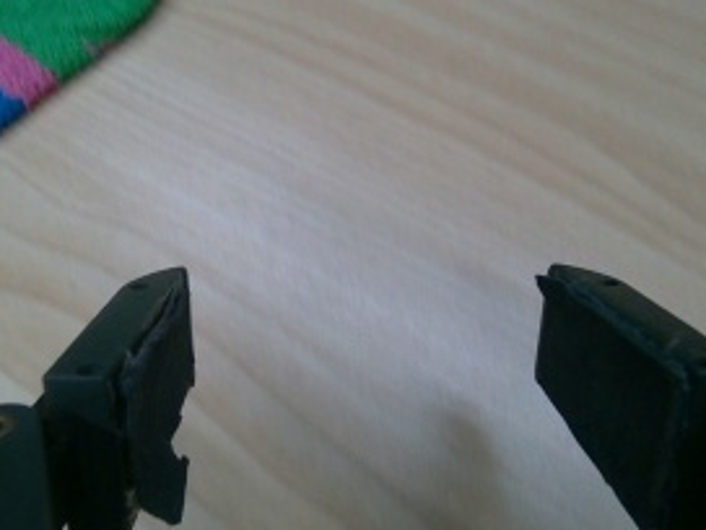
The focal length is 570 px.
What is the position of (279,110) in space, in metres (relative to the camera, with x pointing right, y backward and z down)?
(-0.023, -0.170, -0.047)

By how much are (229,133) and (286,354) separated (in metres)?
0.070

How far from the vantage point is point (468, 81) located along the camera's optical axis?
179 millimetres

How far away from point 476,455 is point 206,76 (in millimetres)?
135

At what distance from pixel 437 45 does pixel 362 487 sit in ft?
0.451

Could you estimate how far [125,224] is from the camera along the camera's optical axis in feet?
0.490

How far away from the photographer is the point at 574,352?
3.53 inches

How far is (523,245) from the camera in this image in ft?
0.503

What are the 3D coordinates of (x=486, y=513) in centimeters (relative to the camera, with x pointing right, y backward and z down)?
(2.9, -12.3, 5.3)

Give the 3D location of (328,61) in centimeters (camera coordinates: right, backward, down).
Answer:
(-0.8, -18.0, -6.5)

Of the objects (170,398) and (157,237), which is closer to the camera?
(170,398)

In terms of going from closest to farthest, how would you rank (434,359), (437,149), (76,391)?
1. (76,391)
2. (434,359)
3. (437,149)

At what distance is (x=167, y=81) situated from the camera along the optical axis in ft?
0.570

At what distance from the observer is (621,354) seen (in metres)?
0.078

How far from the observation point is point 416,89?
0.177m

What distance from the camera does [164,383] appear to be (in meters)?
0.079

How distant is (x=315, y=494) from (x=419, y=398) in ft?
0.105

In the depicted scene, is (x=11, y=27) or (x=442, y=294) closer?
(x=442, y=294)

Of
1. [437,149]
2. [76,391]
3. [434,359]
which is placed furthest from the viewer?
[437,149]

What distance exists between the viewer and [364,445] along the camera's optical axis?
128 millimetres

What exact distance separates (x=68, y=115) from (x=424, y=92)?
0.109m

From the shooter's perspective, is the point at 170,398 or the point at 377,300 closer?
the point at 170,398

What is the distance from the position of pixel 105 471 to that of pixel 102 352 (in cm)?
1.4
